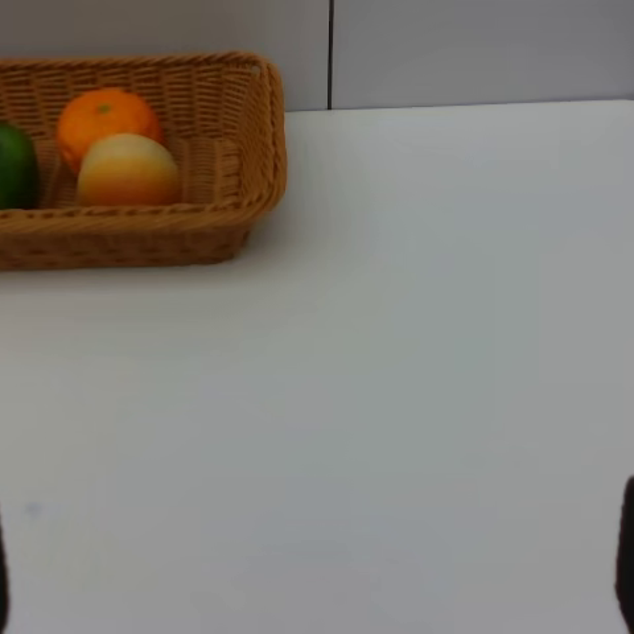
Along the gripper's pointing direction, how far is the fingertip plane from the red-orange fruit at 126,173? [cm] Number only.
40.2
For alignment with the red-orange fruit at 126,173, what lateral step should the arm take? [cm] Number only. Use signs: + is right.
-10.3
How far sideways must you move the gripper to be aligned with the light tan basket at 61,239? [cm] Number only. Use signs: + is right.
-14.5
